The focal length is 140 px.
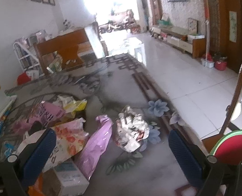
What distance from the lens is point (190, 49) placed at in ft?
7.307

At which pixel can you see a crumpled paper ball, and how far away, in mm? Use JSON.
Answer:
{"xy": [131, 131], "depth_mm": 247}

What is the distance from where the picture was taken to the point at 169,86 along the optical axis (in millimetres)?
1714

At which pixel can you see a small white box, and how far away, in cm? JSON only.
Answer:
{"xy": [69, 180], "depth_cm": 17.4}

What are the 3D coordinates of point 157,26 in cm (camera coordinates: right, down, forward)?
(106.0, -199.8, 340.2)

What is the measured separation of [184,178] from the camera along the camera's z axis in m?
0.191

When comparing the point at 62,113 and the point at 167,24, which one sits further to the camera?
the point at 167,24

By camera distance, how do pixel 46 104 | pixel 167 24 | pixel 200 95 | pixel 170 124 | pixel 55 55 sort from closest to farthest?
pixel 46 104
pixel 170 124
pixel 55 55
pixel 200 95
pixel 167 24

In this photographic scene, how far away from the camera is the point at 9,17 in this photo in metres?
0.793

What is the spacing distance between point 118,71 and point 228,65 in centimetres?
221.6

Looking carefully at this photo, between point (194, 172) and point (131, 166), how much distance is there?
0.623 feet

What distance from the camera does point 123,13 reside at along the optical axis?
14.723 ft

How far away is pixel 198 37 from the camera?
6.687 ft

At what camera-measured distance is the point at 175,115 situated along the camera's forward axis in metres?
0.312

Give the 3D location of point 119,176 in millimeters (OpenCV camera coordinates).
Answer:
(-1, 143, 221)

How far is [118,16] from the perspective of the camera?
4507mm

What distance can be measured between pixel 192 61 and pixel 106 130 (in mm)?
2383

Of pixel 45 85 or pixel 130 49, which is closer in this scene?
pixel 45 85

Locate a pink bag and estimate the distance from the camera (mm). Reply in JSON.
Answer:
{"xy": [96, 149], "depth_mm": 240}

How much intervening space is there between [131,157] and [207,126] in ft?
3.815
